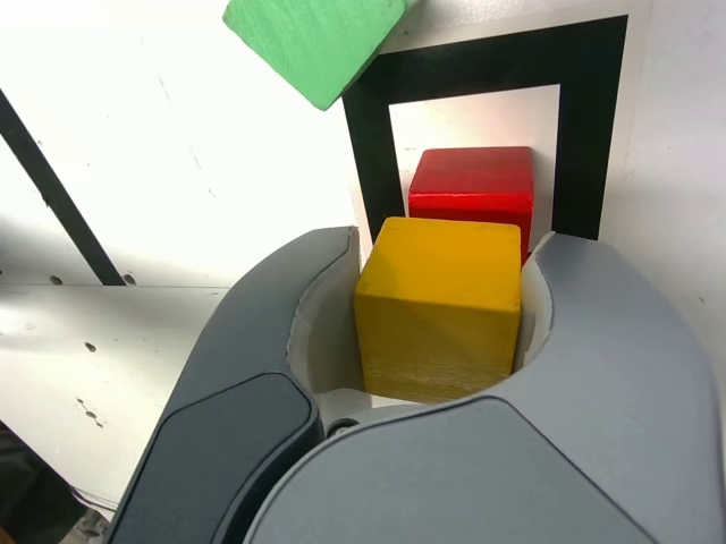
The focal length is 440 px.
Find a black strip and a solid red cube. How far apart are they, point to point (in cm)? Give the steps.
Black strip: at (49, 178), depth ≈ 24.1 cm
Solid red cube: at (472, 184), depth ≈ 14.6 cm
Gap across the image ≈ 20.9 cm
Depth gap = 24.1 - 14.6 = 9.5 cm
Distance = sqrt(gap across the image^2 + depth gap^2) = sqrt(20.9^2 + 9.5^2) = 23.0 cm
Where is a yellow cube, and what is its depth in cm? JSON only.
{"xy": [429, 320], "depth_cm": 10.7}
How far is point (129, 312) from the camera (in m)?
0.299
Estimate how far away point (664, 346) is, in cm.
6.9
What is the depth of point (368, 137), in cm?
18.1
